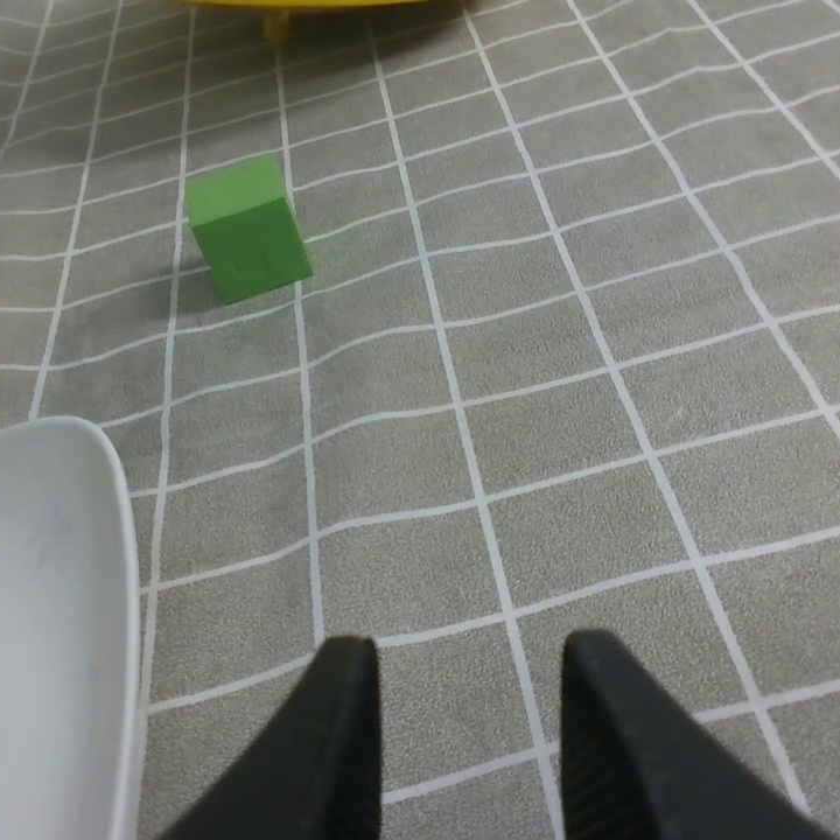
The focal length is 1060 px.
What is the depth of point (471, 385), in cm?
33.2
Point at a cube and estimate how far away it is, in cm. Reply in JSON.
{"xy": [242, 219], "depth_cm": 37.8}
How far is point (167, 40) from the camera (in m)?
0.609
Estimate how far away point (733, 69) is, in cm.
43.7
